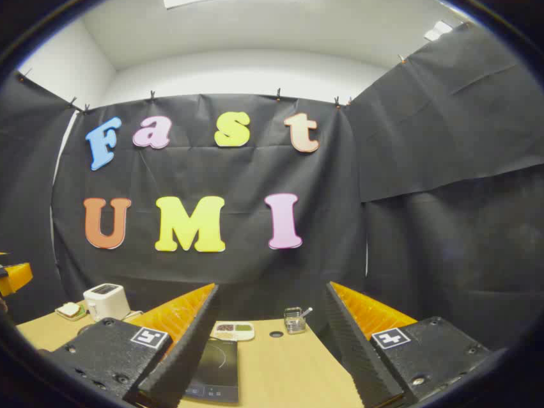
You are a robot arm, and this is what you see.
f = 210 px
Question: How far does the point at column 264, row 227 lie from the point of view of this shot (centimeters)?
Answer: Approximately 99.6 centimeters.

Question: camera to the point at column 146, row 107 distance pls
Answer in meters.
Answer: Approximately 1.078 meters.

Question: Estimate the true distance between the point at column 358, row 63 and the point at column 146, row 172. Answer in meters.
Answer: Approximately 2.767 meters.

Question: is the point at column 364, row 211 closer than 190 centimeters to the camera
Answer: Yes.

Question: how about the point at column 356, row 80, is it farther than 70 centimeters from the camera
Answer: Yes.

